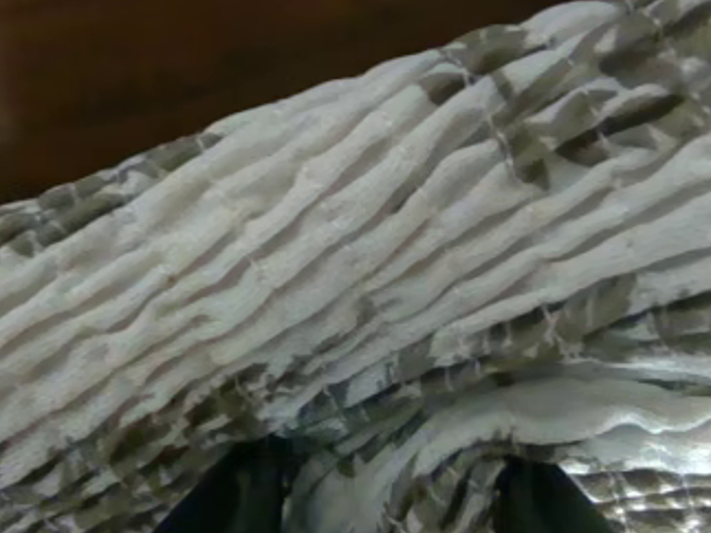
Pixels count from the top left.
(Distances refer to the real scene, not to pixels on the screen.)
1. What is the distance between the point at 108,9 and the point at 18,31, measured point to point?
The real-world distance between the point at 108,9 and the point at 18,31 is approximately 0.9 cm.
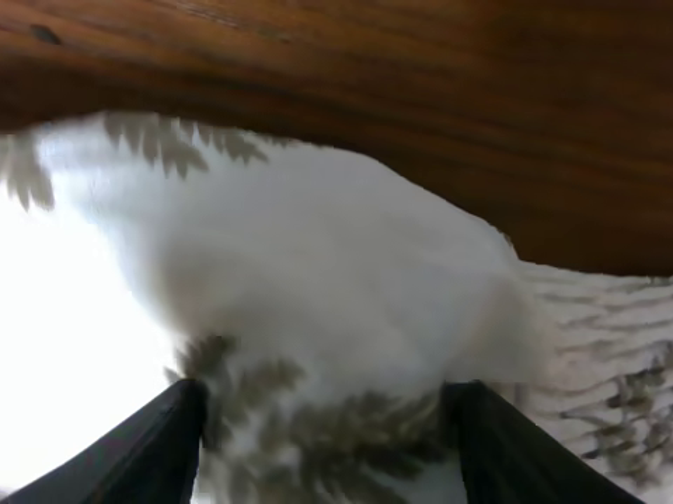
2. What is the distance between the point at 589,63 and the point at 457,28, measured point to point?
The real-world distance between the point at 589,63 and the point at 457,28 is approximately 3.4 cm.
